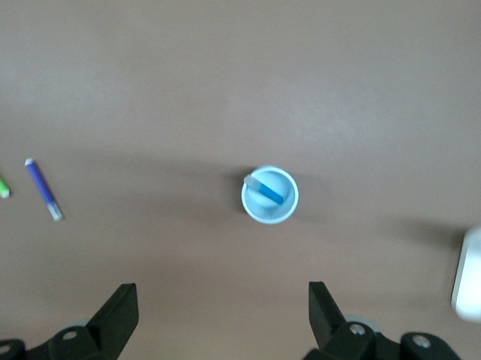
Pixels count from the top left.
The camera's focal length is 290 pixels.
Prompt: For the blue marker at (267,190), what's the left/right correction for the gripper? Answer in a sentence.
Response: Centering the tool tip on the blue marker at (267,190) calls for a sideways translation of 5.6 centimetres to the right.

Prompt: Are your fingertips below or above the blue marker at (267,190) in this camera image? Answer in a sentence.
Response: In the camera image, the fingertips are below the blue marker at (267,190).

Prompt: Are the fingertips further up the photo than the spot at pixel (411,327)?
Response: Yes.

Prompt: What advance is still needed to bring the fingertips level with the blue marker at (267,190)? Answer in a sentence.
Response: The axial distance from the jaws to the blue marker at (267,190) is 32.8 centimetres.

